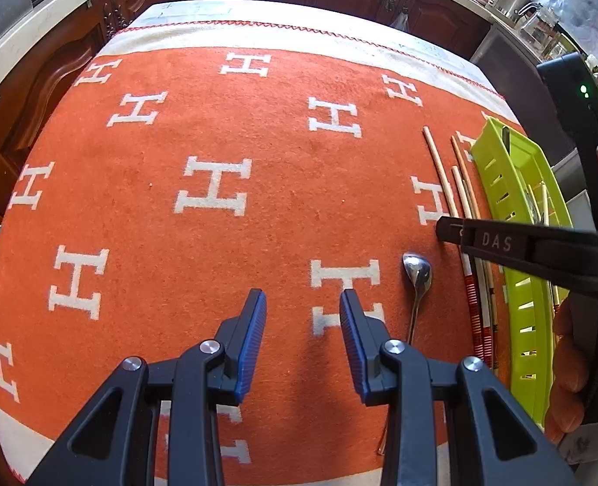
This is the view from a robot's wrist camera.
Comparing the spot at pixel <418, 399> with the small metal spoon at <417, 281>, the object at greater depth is the small metal spoon at <417, 281>.
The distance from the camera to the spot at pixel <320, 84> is 22.7 cm.
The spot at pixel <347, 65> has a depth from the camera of 25.1 cm.
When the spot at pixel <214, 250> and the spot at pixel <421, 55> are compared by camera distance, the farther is the spot at pixel <421, 55>.
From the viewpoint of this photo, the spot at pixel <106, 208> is 14.7 cm away.
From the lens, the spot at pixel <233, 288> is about 14.8 cm away.
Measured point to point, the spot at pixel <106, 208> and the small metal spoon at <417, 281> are 21.6 cm apart.
